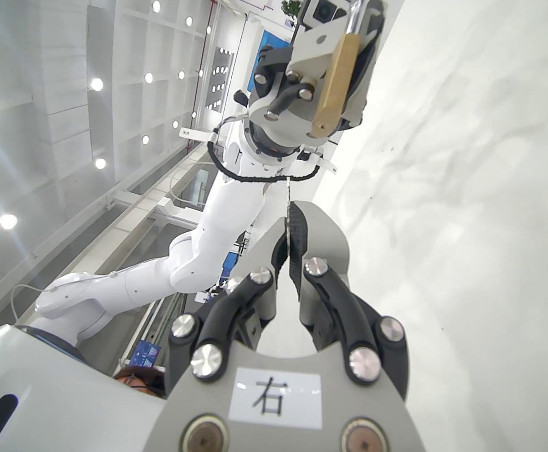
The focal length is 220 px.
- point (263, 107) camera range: 6.2 inches
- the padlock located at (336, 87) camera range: 3.7 inches
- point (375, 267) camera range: 10.5 inches
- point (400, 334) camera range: 2.6 inches
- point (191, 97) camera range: 222.1 inches
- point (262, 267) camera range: 3.6 inches
